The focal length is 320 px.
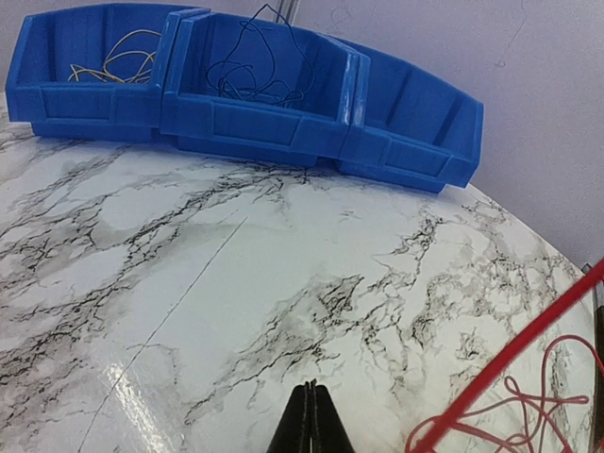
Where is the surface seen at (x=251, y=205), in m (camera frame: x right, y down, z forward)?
(-0.041, -0.020, 0.227)

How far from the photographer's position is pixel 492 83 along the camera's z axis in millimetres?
385

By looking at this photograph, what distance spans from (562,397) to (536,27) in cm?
45.8

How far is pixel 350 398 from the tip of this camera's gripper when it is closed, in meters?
0.052

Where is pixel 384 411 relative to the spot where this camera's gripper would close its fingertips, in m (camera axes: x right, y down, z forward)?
(0.035, 0.032, 0.040)

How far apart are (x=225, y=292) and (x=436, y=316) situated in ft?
0.434

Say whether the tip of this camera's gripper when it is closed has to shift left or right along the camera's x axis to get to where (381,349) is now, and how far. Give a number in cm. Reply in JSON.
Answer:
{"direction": "right", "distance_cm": 3.9}

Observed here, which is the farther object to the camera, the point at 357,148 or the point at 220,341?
the point at 357,148

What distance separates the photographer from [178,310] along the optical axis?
146 millimetres

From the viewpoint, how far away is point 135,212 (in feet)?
0.617

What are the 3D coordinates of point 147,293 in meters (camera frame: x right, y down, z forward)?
(-0.082, 0.031, 0.147)

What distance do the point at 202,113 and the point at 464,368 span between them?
0.831 ft

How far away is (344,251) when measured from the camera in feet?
0.710

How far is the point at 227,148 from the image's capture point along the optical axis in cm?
26.1

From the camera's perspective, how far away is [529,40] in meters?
0.321

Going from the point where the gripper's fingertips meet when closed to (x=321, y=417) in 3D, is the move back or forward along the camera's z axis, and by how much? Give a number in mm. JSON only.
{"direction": "back", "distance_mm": 22}

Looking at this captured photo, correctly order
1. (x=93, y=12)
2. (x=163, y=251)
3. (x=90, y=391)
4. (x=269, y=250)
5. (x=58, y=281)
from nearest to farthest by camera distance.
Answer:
(x=90, y=391), (x=58, y=281), (x=163, y=251), (x=269, y=250), (x=93, y=12)

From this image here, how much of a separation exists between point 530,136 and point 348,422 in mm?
453

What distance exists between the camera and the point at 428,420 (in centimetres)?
13.3

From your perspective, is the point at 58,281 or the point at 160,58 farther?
the point at 160,58

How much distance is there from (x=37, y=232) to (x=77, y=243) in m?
0.034

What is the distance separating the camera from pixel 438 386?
0.491 ft

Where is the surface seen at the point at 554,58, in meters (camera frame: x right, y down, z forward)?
(0.345, -0.244, 0.306)

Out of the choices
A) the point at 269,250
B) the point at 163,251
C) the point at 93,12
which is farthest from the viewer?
the point at 93,12

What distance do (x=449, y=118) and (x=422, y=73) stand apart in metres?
0.104

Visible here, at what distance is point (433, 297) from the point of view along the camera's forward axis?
20.4 cm

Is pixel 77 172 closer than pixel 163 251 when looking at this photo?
No
